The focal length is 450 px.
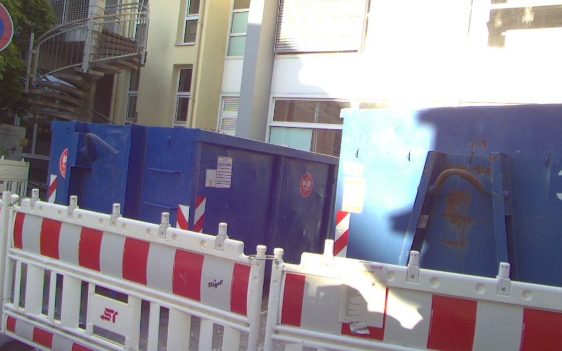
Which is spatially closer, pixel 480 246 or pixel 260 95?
pixel 480 246

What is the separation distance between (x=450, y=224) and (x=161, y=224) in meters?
2.51

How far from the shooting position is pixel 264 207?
490 cm

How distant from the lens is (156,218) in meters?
4.19

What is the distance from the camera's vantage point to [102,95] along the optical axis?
14450mm

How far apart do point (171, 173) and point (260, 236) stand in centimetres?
136

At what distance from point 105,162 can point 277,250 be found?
6.87 feet

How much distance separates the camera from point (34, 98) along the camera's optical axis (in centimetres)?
1101

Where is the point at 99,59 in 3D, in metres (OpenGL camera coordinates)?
(-4.22, 2.60, -10.51)

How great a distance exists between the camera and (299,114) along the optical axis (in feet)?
44.2

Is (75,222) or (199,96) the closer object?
(75,222)

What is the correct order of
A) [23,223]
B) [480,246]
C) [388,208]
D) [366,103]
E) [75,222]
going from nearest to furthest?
[480,246] → [388,208] → [75,222] → [23,223] → [366,103]

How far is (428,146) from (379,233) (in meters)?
0.80

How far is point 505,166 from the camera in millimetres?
3080

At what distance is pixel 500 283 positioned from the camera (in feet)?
10.4

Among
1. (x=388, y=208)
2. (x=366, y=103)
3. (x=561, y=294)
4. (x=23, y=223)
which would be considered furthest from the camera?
(x=366, y=103)

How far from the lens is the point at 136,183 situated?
433 cm

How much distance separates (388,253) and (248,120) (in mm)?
7907

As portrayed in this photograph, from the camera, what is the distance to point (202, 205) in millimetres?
4122

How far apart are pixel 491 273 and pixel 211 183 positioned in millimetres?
2422

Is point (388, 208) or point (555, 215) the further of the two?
point (388, 208)

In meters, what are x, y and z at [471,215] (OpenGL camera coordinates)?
(1.40, -0.28, -3.32)

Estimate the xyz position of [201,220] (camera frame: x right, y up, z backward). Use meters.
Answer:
(-0.73, -0.39, -4.13)
